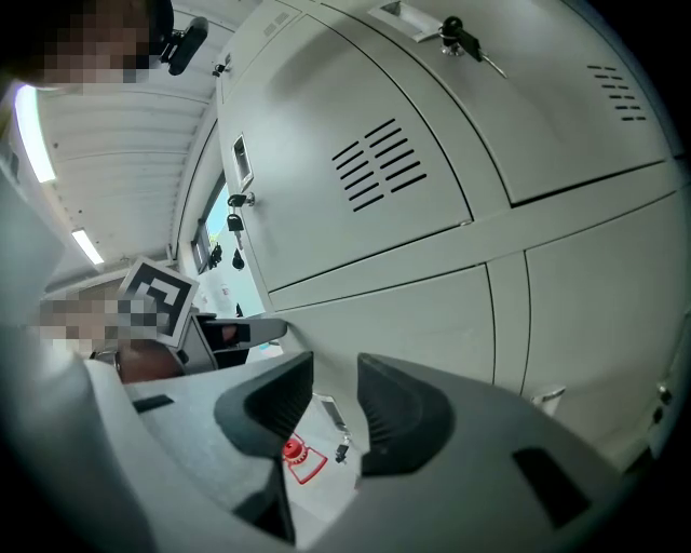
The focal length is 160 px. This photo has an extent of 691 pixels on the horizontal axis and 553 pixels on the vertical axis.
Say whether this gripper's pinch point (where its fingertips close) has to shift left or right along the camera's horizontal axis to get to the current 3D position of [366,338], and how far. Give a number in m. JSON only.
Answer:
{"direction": "right", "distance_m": 0.037}

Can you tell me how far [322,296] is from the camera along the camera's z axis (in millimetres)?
182

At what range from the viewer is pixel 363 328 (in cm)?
16.3

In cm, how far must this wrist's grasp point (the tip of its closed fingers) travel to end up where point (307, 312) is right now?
10.1

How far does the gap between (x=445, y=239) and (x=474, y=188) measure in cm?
4.2

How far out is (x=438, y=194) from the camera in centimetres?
9.9

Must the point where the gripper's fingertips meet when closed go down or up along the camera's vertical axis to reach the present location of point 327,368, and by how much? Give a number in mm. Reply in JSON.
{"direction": "down", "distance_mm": 77}

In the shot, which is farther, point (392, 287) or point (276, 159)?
point (276, 159)

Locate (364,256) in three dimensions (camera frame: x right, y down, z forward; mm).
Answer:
(24, -18, 144)

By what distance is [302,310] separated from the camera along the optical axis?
0.206 m

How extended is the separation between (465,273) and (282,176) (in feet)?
0.689

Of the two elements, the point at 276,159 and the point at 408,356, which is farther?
the point at 276,159

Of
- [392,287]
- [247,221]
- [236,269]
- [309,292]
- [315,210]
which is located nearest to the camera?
[392,287]

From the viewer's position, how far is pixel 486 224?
3.41 inches

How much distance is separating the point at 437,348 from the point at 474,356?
0.034 metres

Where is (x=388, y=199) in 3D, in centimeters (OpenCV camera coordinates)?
(4.0, -6.2, 12.0)

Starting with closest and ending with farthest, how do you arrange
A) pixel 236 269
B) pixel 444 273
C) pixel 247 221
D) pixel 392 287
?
pixel 444 273 < pixel 392 287 < pixel 247 221 < pixel 236 269

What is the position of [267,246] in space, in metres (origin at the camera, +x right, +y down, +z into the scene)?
(-0.098, -0.042, 0.215)

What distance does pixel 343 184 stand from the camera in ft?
0.446

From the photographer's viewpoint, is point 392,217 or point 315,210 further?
point 315,210

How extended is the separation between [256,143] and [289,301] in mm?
237

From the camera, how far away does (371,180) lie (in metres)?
0.122

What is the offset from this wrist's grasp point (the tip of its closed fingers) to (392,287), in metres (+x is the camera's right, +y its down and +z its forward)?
(0.054, -0.043, 0.030)

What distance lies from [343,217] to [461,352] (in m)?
0.160

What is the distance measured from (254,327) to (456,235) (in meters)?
0.214

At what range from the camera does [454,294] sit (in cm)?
11.0

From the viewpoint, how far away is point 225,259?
6.504 ft
